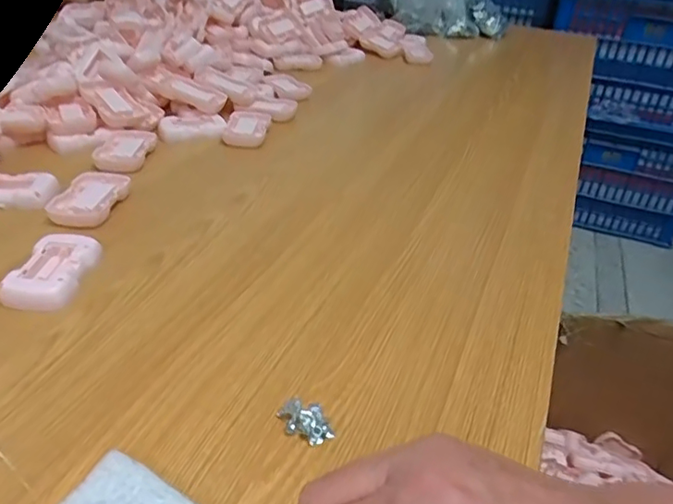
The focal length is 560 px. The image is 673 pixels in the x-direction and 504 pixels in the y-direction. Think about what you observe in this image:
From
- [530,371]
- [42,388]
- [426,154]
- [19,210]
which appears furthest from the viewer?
[426,154]

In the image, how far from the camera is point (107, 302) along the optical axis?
0.45 meters

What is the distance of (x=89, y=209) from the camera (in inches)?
21.42

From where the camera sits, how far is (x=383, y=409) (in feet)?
1.23

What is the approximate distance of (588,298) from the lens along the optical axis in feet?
5.97

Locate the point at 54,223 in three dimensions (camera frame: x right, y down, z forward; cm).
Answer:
(-27.0, -2.7, 53.5)

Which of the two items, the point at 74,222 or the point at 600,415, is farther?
the point at 600,415

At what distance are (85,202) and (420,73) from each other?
743mm

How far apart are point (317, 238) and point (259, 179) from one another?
0.14 m

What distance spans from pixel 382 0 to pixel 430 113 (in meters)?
0.62

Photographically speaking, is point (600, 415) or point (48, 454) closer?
point (48, 454)

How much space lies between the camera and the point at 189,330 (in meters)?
0.43

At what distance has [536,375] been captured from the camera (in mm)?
418

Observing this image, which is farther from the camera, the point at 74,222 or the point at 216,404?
the point at 74,222

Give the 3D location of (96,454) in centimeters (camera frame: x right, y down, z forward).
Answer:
(-13.9, 11.8, 32.4)

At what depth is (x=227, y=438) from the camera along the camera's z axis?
34.8 cm

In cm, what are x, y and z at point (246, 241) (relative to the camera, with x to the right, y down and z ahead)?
(-8.7, -1.0, 54.1)

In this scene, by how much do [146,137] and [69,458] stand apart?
0.47 metres

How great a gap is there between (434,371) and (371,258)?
151 mm

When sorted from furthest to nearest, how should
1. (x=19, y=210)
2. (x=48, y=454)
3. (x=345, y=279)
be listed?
(x=19, y=210) → (x=345, y=279) → (x=48, y=454)

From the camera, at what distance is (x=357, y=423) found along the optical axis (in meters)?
0.36

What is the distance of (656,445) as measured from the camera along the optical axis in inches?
42.84

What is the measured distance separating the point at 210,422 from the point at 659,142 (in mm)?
1882
